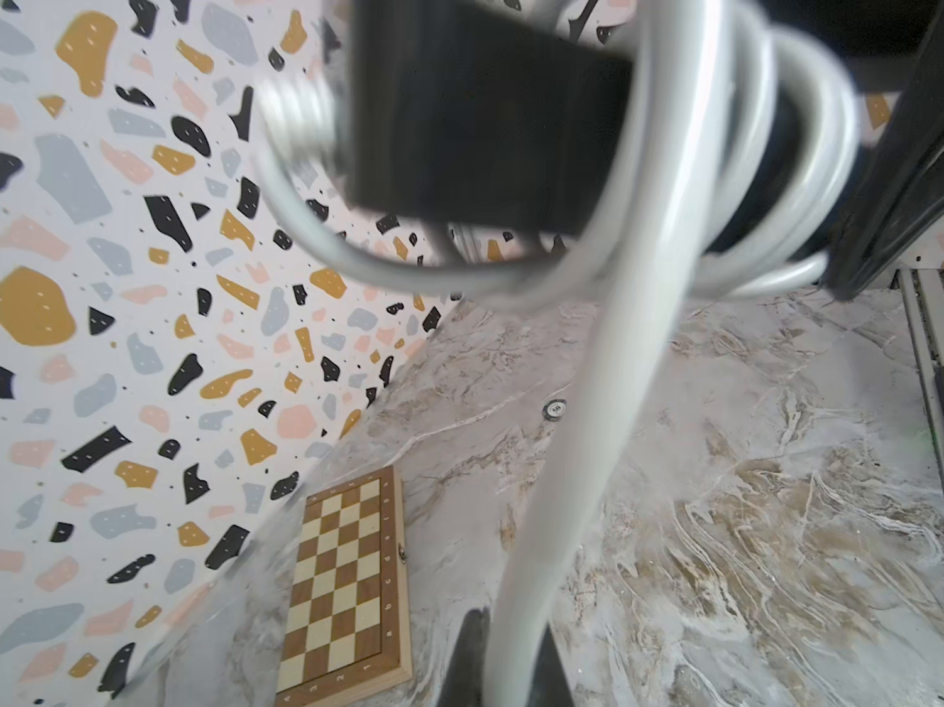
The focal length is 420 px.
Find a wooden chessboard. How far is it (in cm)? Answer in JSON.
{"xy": [342, 586], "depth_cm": 44.9}
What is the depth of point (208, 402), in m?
0.532
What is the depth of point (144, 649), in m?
0.485
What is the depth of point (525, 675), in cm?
6.4
